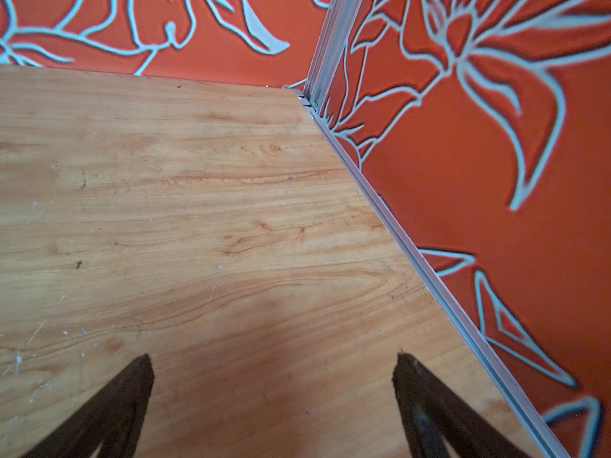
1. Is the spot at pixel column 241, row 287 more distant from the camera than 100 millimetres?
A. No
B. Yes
B
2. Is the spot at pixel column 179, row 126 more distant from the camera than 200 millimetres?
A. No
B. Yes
B
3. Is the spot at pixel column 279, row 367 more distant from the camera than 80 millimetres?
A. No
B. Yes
B
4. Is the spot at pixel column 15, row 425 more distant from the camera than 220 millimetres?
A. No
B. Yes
A
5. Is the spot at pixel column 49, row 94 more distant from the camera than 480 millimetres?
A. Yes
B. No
B
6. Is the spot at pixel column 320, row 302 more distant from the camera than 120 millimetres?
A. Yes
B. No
A
